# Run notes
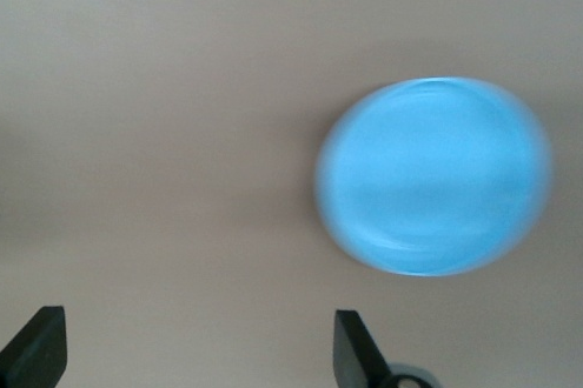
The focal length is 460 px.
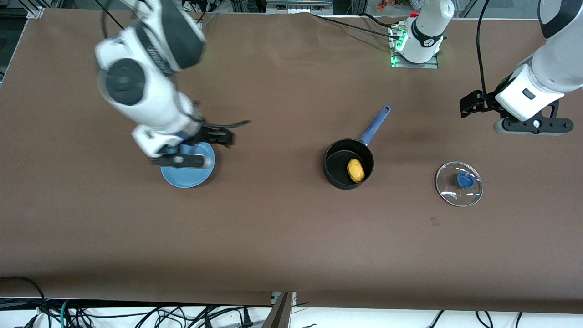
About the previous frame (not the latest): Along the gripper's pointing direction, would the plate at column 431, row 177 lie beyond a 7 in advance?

yes

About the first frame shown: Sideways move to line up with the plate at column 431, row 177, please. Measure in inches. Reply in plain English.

About 8.4 in right.

